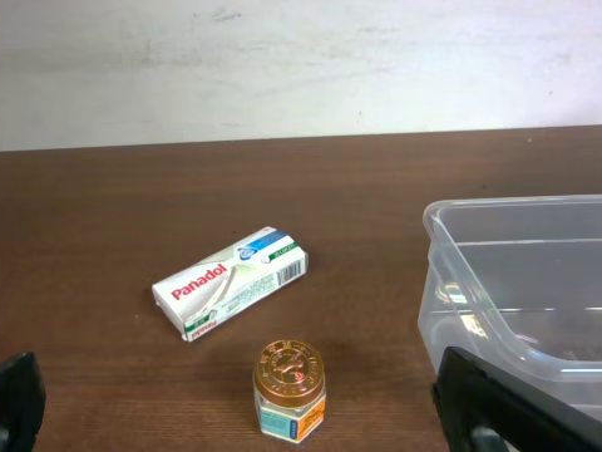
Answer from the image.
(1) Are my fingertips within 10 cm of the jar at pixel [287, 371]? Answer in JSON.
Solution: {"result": false}
